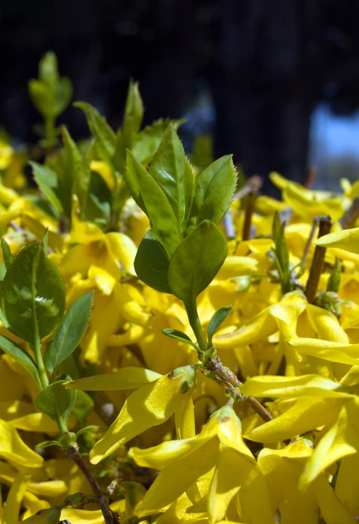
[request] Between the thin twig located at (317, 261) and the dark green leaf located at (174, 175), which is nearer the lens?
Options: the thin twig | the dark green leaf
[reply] the dark green leaf
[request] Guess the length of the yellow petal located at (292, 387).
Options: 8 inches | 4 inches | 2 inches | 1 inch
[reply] 1 inch
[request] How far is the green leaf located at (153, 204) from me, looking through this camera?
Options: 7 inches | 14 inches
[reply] 7 inches
